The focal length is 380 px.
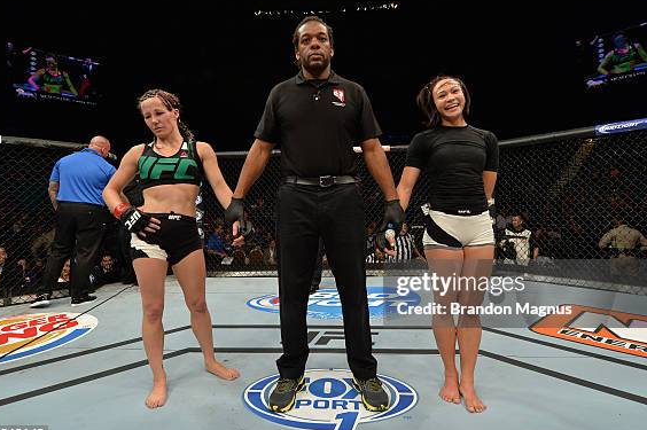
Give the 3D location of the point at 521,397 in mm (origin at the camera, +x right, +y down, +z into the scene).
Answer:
(934, 861, 1818)

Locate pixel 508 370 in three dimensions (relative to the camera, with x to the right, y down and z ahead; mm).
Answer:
(1022, 861, 2124)

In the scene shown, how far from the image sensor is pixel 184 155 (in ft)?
6.57

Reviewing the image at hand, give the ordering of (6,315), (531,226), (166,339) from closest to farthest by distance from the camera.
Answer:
(166,339) < (6,315) < (531,226)

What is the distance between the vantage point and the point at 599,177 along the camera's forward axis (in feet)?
22.3

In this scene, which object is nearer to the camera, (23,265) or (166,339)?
(166,339)

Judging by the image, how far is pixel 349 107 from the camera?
1.78 metres

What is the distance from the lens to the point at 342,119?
69.3 inches

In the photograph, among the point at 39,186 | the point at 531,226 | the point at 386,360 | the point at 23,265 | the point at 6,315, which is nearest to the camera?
the point at 386,360

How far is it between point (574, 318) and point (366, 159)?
237 centimetres

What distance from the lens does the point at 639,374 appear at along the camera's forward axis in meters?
2.04

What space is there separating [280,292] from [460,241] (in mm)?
896

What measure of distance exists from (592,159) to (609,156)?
21.3 inches

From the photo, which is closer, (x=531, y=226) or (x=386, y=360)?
(x=386, y=360)

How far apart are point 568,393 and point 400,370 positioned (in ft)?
2.63

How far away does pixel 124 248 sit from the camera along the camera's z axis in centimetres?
443

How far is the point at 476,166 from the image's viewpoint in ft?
6.06

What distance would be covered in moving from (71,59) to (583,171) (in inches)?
452

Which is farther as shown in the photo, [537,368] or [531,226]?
[531,226]

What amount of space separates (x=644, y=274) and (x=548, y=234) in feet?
6.10

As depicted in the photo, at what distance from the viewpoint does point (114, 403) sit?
180 cm

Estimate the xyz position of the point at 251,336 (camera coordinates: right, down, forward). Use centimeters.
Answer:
(-52, 88, 277)

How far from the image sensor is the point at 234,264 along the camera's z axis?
6090 mm
